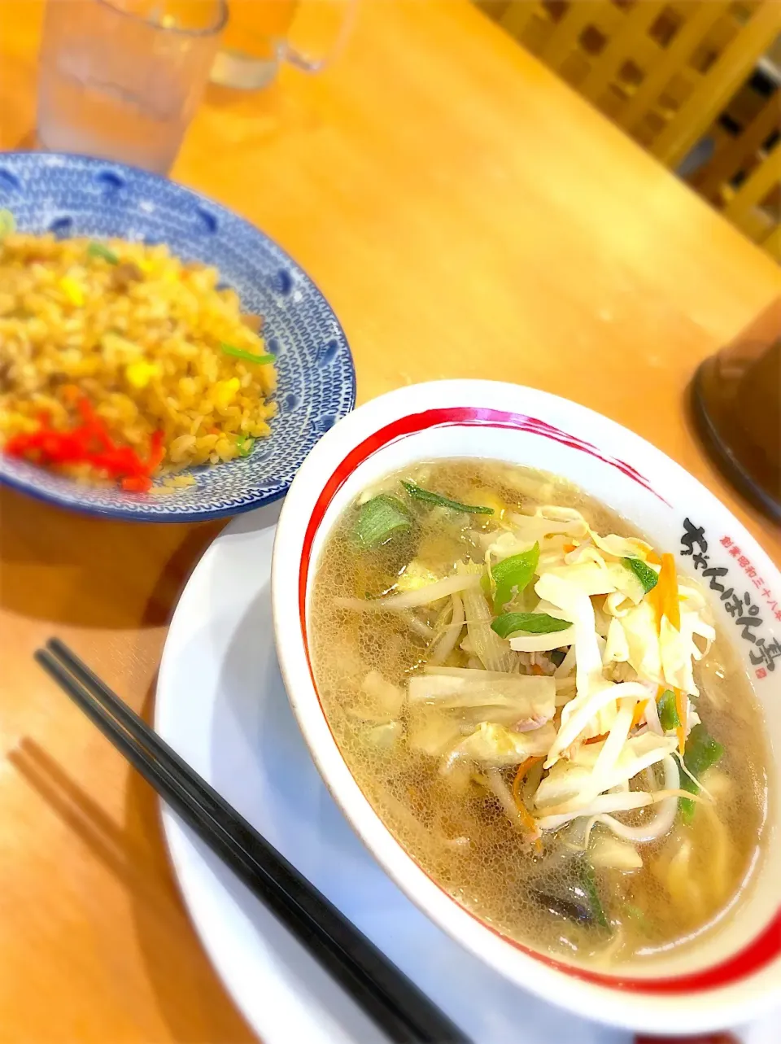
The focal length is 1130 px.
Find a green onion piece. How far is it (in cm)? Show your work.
Pixel: (696, 764)
Endpoints: (684, 822), (704, 726)
Size in pixels = sqrt((704 - 684)**2 + (822 - 726)**2) = 98 px
Real size ~ 3.5 cm
Depth = focal length * real size / size in pixels = 1130 * 3.5 / 98 = 40.4 cm
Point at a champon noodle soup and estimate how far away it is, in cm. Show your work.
Pixel: (538, 710)
Endpoints: (375, 484), (704, 927)
Size in pixels = sqrt((704 - 375)**2 + (927 - 484)**2) = 552 px
Real size ~ 18.7 cm
Depth = focal length * real size / size in pixels = 1130 * 18.7 / 552 = 38.3 cm
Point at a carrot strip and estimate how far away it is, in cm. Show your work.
Pixel: (519, 800)
Endpoints: (522, 761), (538, 849)
Size in pixels = sqrt((538 - 522)**2 + (849 - 761)**2) = 89 px
Real size ~ 2.9 cm
Depth = focal length * real size / size in pixels = 1130 * 2.9 / 89 = 36.8 cm
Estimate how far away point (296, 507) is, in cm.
34.8
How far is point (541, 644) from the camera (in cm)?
38.1
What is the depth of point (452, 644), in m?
0.395
